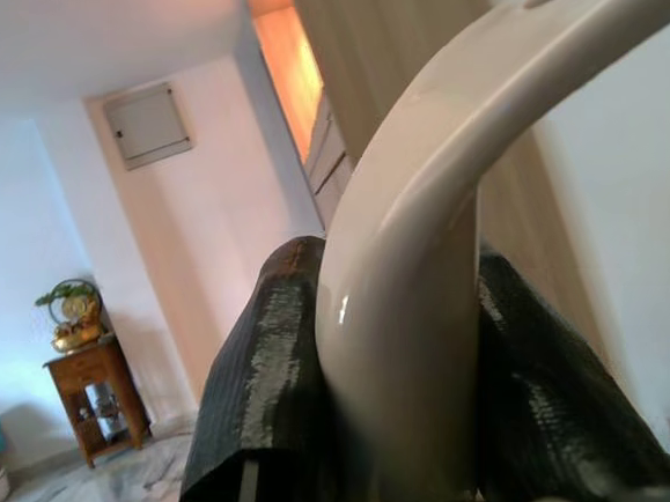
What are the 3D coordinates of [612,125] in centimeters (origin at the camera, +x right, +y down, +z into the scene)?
(52.3, -23.7, 89.1)

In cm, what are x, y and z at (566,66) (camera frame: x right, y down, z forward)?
(3.9, -3.1, 7.9)

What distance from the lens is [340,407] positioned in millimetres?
69

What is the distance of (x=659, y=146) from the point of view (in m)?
0.833

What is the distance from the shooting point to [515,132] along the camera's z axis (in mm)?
89

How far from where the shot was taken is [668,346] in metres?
0.921

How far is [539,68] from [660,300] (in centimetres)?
101.8

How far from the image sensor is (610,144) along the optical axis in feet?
2.973

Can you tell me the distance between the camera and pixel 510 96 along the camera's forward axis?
0.084 metres

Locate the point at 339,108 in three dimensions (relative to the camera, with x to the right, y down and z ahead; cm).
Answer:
(0.9, -32.0, 104.5)

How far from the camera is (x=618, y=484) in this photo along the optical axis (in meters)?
0.081

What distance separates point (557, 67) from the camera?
8.0 centimetres

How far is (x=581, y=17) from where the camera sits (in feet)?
0.253
